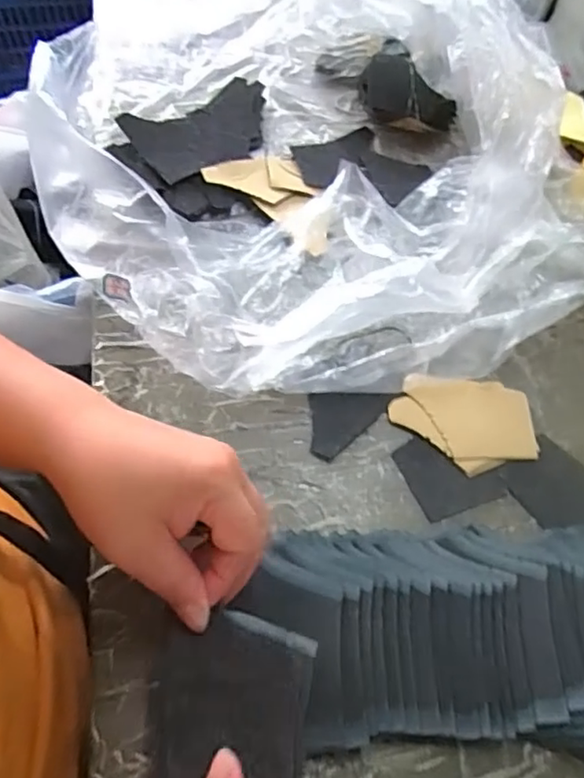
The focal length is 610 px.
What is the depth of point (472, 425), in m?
0.442
